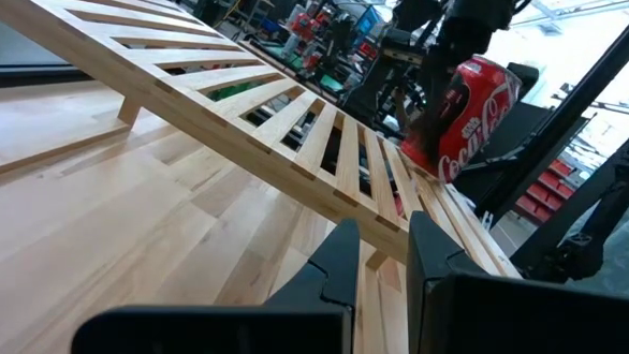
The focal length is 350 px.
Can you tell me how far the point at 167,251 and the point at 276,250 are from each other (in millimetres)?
128

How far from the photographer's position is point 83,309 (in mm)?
240

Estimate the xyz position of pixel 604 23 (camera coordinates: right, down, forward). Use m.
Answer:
(3.427, -1.817, 3.927)

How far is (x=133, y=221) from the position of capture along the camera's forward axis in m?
0.332

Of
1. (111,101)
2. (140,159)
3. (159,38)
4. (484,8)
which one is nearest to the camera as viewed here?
(159,38)

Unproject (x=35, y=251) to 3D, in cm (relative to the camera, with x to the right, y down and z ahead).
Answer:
(-20.1, 5.4, 25.6)

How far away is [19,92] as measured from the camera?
0.403 m

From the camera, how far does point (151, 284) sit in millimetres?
284

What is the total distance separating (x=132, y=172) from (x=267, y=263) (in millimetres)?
182

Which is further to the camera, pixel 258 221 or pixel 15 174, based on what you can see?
pixel 258 221

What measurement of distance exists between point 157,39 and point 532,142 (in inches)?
28.13

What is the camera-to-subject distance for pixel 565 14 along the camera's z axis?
4.236 m

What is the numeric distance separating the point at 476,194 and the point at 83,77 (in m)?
0.781

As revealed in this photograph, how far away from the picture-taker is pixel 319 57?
210.7 centimetres

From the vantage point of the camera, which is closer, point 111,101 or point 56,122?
point 56,122

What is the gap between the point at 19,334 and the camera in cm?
20.8

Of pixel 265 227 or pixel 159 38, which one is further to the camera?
pixel 265 227

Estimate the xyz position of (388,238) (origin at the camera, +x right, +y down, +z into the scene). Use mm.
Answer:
(42, 35, 197)

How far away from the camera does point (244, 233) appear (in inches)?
16.07

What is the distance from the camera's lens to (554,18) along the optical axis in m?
4.344

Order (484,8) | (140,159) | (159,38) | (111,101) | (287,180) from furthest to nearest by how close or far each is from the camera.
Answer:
1. (111,101)
2. (140,159)
3. (484,8)
4. (159,38)
5. (287,180)

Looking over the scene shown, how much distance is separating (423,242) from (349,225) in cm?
2.5

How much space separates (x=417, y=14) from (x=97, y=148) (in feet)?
1.981
